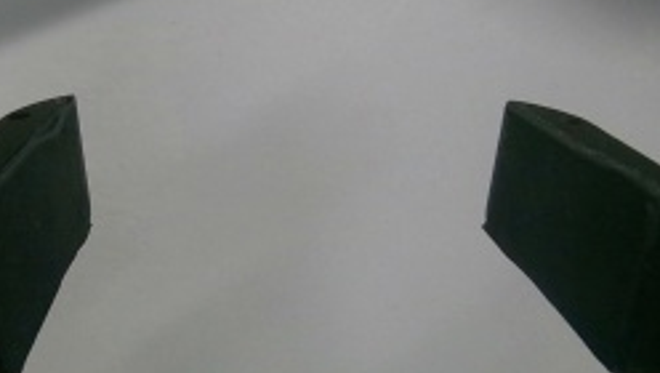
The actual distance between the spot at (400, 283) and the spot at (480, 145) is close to 7 cm.
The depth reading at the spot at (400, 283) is 20 cm.
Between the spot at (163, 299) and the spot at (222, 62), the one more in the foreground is the spot at (163, 299).
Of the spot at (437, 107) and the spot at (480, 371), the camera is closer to the spot at (480, 371).
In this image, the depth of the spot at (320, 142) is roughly 21 cm.
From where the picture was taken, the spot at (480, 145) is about 23 cm away.
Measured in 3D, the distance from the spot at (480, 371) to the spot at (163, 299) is 10 cm.
